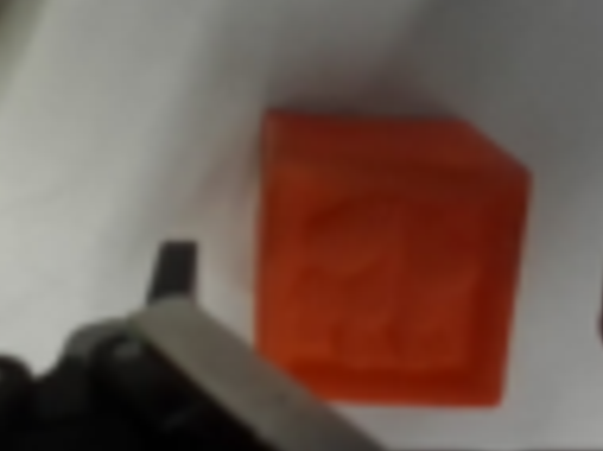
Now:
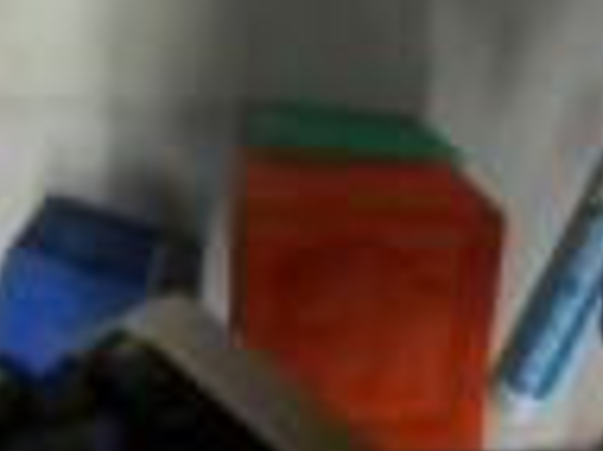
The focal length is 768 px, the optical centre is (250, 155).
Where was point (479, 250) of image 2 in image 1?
moved
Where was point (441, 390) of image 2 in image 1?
moved
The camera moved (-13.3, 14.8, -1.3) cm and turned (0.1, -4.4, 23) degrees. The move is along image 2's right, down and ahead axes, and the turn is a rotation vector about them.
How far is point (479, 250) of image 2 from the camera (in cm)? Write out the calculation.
Match in image 1: it moved, so can't triangulate
Depth: about 15.7 cm
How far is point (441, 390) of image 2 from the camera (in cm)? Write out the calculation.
Match in image 1: it moved, so can't triangulate
Depth: about 16.4 cm
